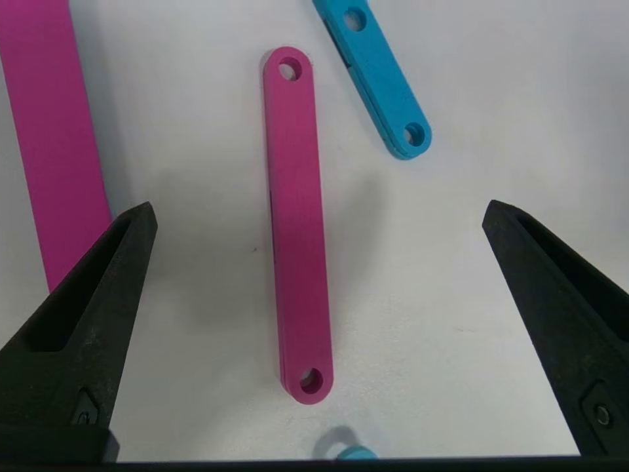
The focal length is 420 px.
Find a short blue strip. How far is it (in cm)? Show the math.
Position in the image: (377, 81)
Endpoints: (354, 83), (397, 62)
Apparent size = √((397 - 354)² + (83 - 62)²) = 48 px
Real size ≈ 1.9 cm
Distance = focal length · real size / apparent size = 420 · 1.9 / 48 = 16.6 cm
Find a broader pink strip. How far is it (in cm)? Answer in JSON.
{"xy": [50, 131], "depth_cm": 12.4}
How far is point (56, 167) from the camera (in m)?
0.12
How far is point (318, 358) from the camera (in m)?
0.15
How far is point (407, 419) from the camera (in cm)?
16.8
